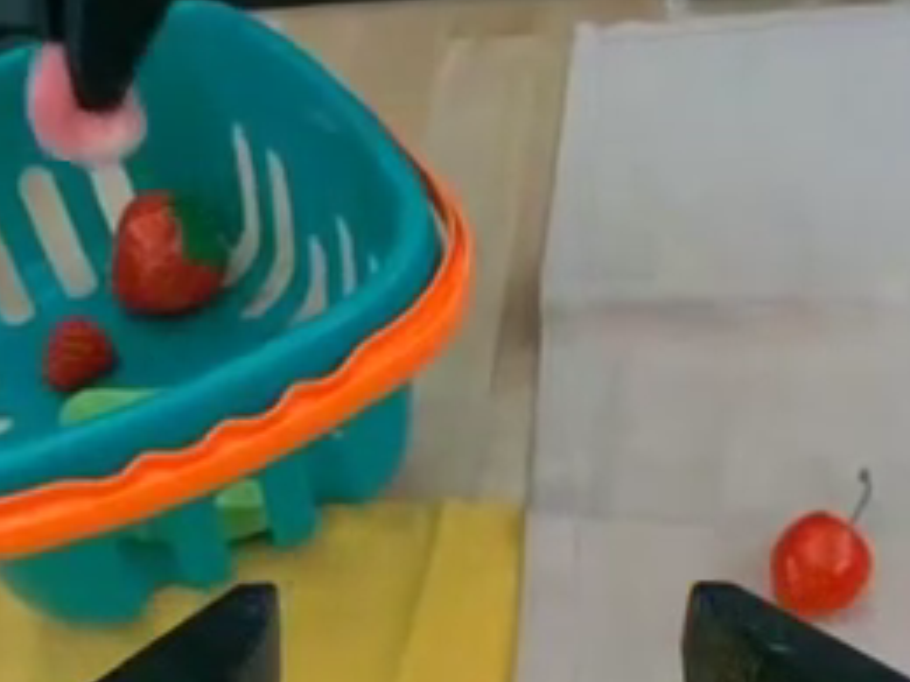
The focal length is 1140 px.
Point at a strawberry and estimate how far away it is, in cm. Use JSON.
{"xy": [173, 257], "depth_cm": 40.3}
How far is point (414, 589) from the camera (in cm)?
31.5
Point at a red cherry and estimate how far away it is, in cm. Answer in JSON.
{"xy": [824, 564], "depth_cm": 28.3}
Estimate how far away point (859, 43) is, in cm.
49.3
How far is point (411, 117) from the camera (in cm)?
51.0
